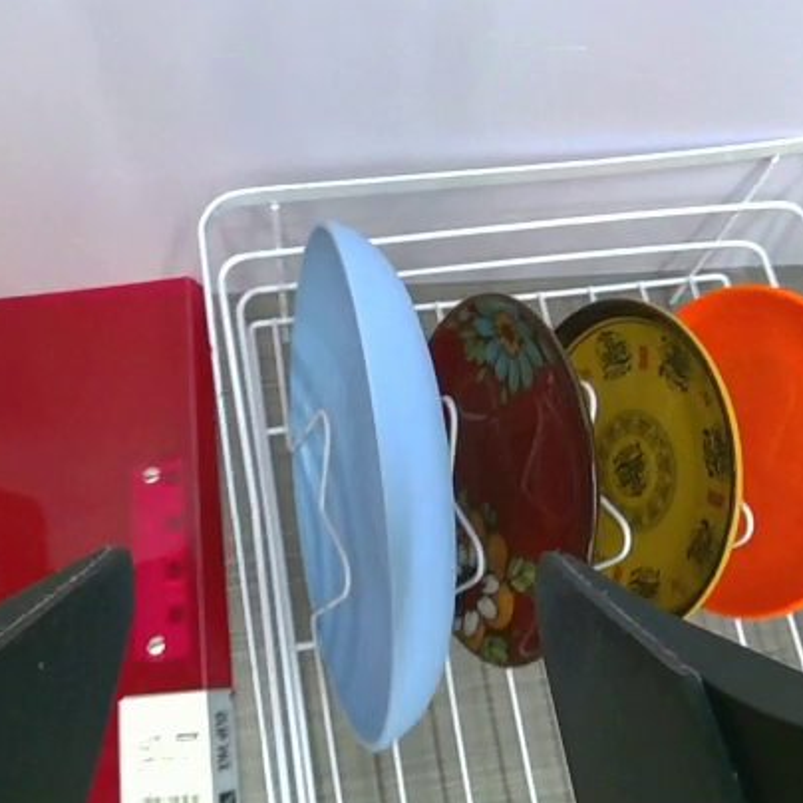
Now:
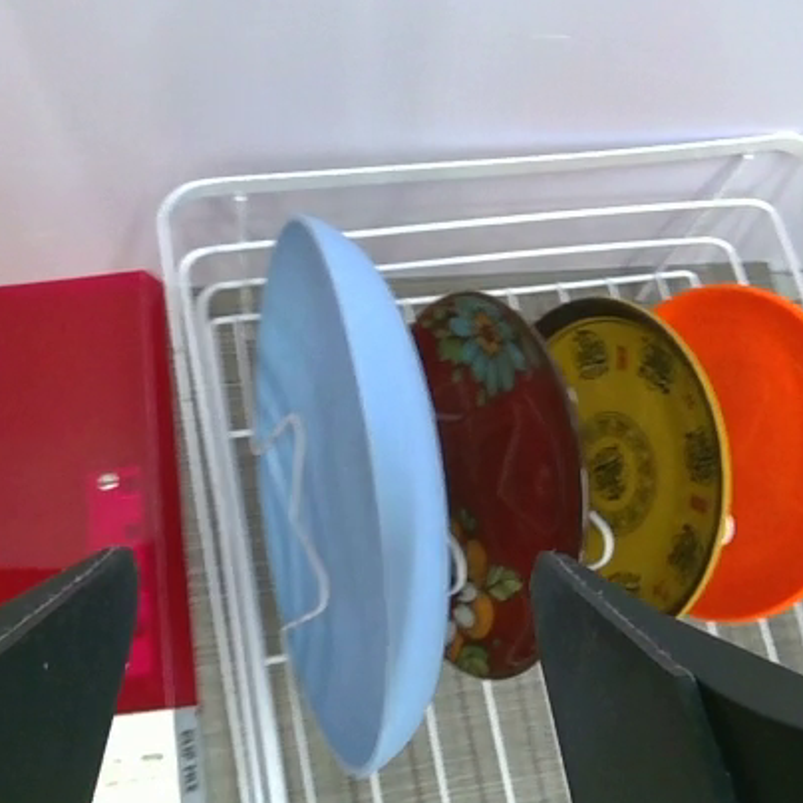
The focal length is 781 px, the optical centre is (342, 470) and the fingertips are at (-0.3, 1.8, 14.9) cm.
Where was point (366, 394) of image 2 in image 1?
[375, 397]
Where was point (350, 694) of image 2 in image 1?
[371, 682]
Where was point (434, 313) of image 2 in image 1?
[458, 314]
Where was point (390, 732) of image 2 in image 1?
[393, 723]
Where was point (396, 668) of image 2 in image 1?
[399, 662]
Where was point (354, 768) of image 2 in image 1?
[375, 754]
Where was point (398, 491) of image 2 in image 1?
[401, 492]
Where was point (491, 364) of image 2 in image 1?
[513, 364]
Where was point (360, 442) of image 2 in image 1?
[373, 442]
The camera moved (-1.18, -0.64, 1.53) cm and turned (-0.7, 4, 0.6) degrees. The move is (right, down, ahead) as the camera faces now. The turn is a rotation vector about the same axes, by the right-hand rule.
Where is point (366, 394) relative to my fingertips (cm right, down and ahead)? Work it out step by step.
In image 1: (375, 397)
Lens distortion: small
Corrected for the turn = (375, 397) rotated by (0.7, -4, -0.6) degrees = (320, 387)
Parallax in x = 320 − 366 = -46 px
Pixels from centre = 320 − 342 = -22 px
Depth = (focal length × move right − pixels from centre × move ahead) ÷ parallax = (781 × (-1.18) − (-22) × 1.53) ÷ (-46) = (-921.58 − (-33.66)) ÷ (-46) = -887.92 ÷ (-46) = 19.3 cm
Right of the camera = (x − centre x) × depth ÷ focal length = (366 − 342) × 19.3 ÷ 781 = 0.6 cm
Down from the camera = (y − centre y) × depth ÷ focal length = (394 − 470) × 19.3 ÷ 781 = -1.9 cm
Offset = (right, down, depth) − fingertips = (0.6, -1.9, 19.3) − (-0.3, 1.8, 14.9) = (0.9, -3.7, 4.4) cm
Between the fingers? no
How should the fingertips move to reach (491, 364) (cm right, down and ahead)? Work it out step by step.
In image 1: (513, 364)
Lens distortion: small
Corrected for the turn = (513, 364) rotated by (0.7, -4, -0.6) degrees = (456, 354)
Parallax in x = 456 − 491 = -35 px
Pixels from centre = 456 − 342 = 114 px
Depth = (focal length × move right − pixels from centre × move ahead) ÷ parallax = (781 × (-1.18) − 114 × 1.53) ÷ (-35) = (-921.58 − 174.42) ÷ (-35) = -1096 ÷ (-35) = 31.3 cm
Right of the camera = (x − centre x) × depth ÷ focal length = (491 − 342) × 31.3 ÷ 781 = 6.0 cm
Down from the camera = (y − centre y) × depth ÷ focal length = (364 − 470) × 31.3 ÷ 781 = -4.2 cm
Offset = (right, down, depth) − fingertips = (6.0, -4.2, 31.3) − (-0.3, 1.8, 14.9) = (6.3, -6.0, 16.4) cm
Between the fingers? no
